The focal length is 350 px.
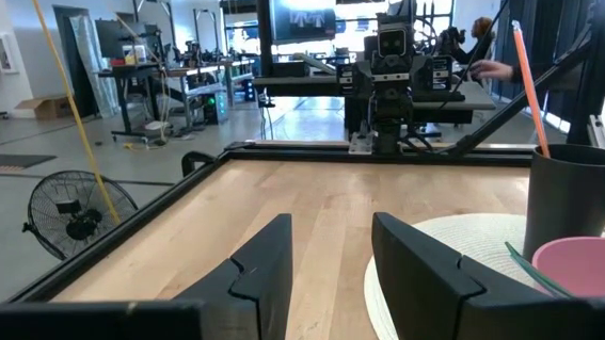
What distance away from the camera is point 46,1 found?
4.98 meters

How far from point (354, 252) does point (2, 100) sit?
7.31 m

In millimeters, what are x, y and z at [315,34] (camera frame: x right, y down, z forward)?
(53, -563, 1427)

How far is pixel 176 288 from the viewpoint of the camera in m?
0.39

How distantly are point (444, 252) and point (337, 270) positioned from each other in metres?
0.34

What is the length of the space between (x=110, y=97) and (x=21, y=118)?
1.76 meters

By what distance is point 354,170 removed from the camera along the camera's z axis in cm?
72.4

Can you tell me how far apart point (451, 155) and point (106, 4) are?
19.855ft

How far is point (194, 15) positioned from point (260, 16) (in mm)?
5022

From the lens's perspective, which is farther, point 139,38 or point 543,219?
point 139,38

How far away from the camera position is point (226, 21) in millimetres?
5640

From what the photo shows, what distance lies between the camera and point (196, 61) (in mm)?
5048

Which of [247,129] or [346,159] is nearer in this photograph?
[346,159]

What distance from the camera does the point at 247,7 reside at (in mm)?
5603

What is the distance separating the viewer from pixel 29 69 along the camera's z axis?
17.785 ft

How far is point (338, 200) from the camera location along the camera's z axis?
0.59 meters

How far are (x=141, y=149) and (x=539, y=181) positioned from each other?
456.7 centimetres

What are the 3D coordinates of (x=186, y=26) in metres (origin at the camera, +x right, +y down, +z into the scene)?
(-1.897, -2.348, 5.551)

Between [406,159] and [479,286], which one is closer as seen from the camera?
[479,286]

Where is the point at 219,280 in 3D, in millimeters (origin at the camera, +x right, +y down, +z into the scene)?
(-16, 21, 65)

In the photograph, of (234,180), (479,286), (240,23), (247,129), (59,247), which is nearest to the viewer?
(479,286)

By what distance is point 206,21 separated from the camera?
5546 millimetres

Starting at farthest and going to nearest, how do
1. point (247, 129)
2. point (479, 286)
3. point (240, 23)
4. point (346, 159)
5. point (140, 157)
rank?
point (240, 23)
point (247, 129)
point (140, 157)
point (346, 159)
point (479, 286)
